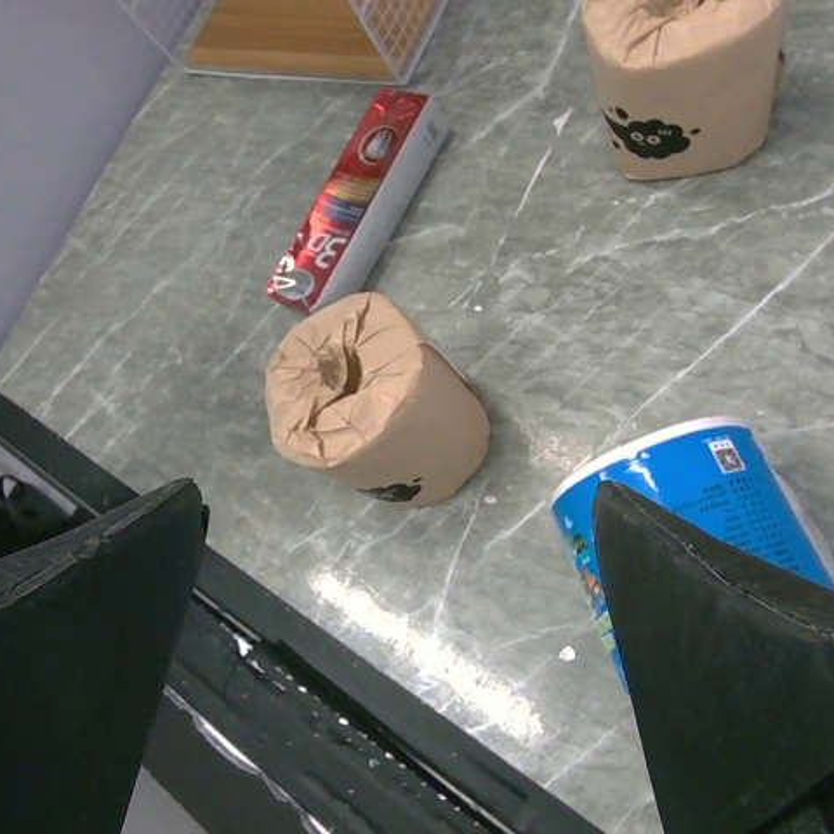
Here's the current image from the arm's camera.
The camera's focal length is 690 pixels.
left or right of the jaws: the tan roll @ (x=369, y=409)
Return JSON. -> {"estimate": "left"}
What's the along-axis gap between the gripper tips and the tan roll @ (x=369, y=409)? Give it in mm. Roughly is fine. Return JSON. -> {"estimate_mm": 159}
